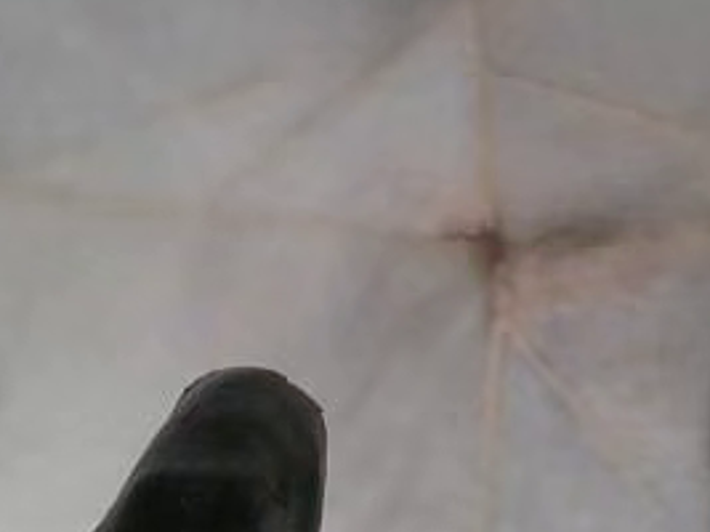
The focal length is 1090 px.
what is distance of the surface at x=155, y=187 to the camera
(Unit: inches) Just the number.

26.5

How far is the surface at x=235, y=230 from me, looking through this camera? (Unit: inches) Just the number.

26.1

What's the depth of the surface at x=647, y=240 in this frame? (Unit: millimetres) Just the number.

617

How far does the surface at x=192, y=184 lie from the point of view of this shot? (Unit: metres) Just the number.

0.668

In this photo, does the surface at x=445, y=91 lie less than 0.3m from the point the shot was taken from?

No

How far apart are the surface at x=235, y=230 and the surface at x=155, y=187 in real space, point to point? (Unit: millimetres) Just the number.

55

